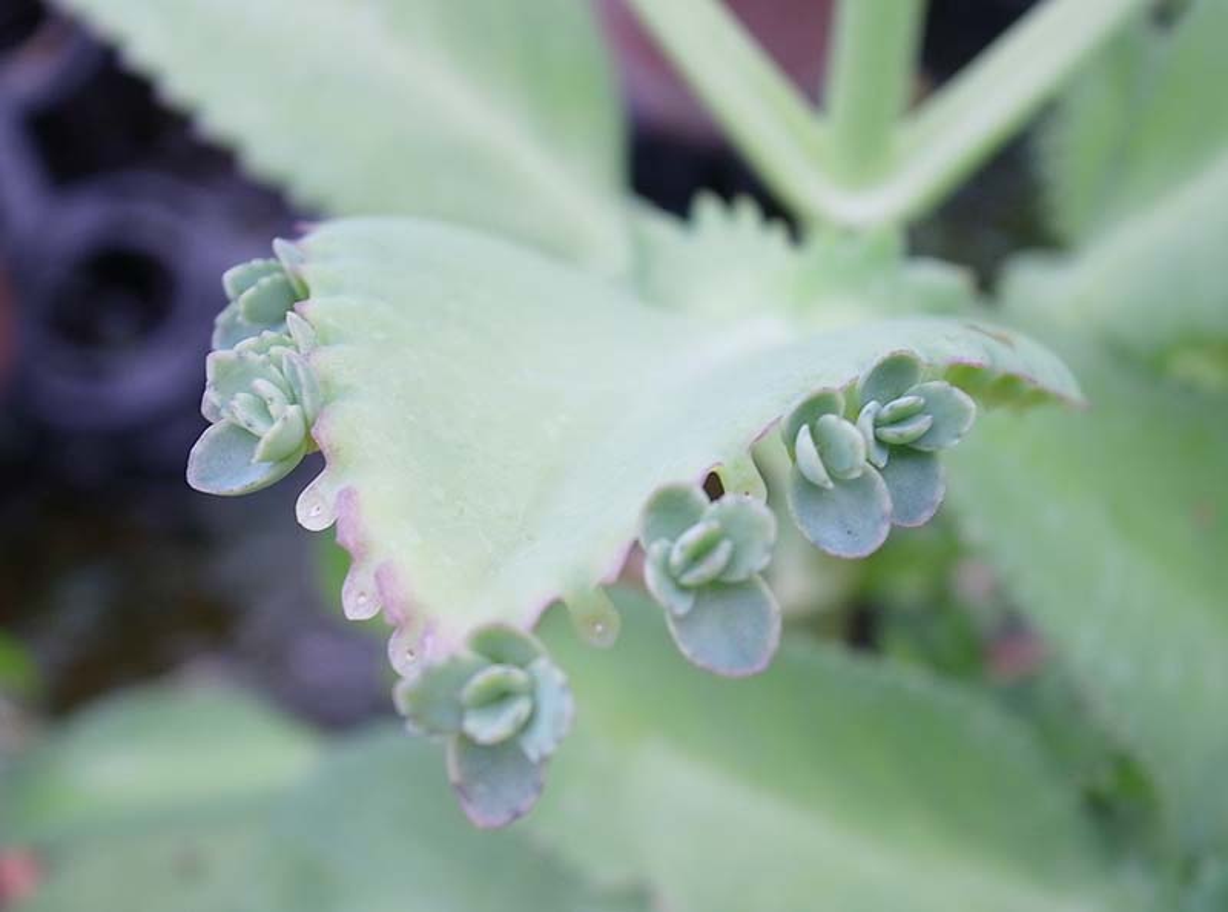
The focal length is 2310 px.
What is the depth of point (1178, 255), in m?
0.239
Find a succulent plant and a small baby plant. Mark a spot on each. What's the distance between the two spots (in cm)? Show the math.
Succulent plant: at (491, 719), depth ≈ 15.1 cm
Small baby plant: at (872, 455), depth ≈ 16.3 cm
Offset in the image plane ≈ 3.1 cm
Depth offset = 16.3 - 15.1 = 1.2 cm
Total distance = sqrt(offset in the image plane^2 + depth offset^2) = sqrt(3.1^2 + 1.2^2) = 3.3 cm
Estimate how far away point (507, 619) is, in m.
0.156
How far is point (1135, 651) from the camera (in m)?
0.229
